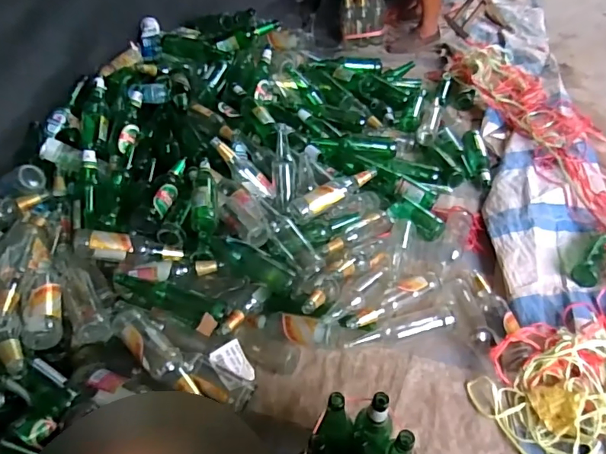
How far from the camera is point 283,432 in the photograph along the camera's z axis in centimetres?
94.4

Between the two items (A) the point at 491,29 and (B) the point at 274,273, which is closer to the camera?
(B) the point at 274,273

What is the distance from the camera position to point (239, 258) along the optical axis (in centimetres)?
112.6

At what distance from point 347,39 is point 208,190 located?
1.351 m

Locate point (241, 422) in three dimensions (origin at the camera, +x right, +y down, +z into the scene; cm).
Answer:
(-12.8, 41.0, 95.9)

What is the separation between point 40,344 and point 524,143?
4.812 ft

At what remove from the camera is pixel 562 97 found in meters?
1.600

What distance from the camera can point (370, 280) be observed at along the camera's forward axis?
3.671 feet

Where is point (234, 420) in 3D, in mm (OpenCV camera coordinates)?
(-143, 407, 964)

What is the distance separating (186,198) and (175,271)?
249 millimetres

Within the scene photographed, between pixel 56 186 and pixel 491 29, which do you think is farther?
pixel 491 29

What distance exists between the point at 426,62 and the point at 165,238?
141.0cm

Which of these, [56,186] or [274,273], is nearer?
[274,273]

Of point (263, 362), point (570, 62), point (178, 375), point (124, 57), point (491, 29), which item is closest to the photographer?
point (178, 375)

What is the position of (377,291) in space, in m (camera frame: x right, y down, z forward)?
(0.185, 0.158, 1.100)

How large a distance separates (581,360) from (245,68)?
4.128 feet

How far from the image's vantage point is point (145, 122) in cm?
137.1

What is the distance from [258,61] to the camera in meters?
1.510

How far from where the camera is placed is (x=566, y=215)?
1236 millimetres

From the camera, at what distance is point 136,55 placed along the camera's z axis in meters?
1.573

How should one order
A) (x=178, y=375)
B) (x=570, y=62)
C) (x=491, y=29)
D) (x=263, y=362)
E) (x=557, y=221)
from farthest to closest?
(x=491, y=29), (x=570, y=62), (x=557, y=221), (x=263, y=362), (x=178, y=375)

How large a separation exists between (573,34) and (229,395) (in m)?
2.219

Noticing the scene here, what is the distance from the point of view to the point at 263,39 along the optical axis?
1.569 meters
